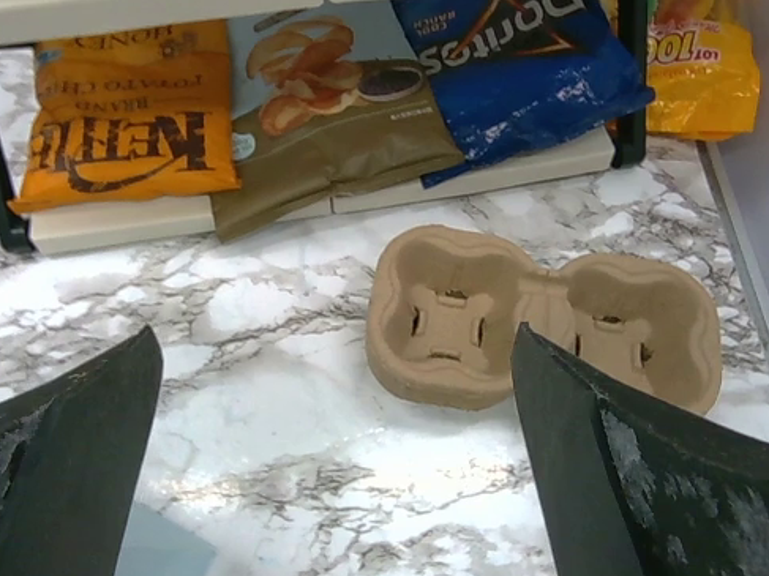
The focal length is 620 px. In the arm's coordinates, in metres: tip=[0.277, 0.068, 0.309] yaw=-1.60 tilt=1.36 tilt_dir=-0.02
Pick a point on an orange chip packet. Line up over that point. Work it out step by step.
Orange chip packet: at (131, 123)
Going straight down, the gripper lands at: (357, 505)
Offset right in the picture ≈ -0.166 m
Offset up in the picture ≈ 0.261 m
Picture right, in the arm's axes = (cos(yaw), sin(yaw)) = (cos(-1.60), sin(-1.60)) = (-0.029, -1.000)
Picture up, in the arm's axes = (-sin(yaw), cos(yaw)) = (1.000, -0.029)
Move = offset right × picture right + offset up × picture up = -0.166 × (-0.029, -1.000) + 0.261 × (1.000, -0.029) = (0.266, 0.158) m
Target = tip + move = (0.277, 0.068) + (0.266, 0.158) = (0.543, 0.226) m
Distance to move = √(0.266² + 0.158²) = 0.309 m
Lined up already (within 0.02 m)? 0.309 ≥ 0.02, so no
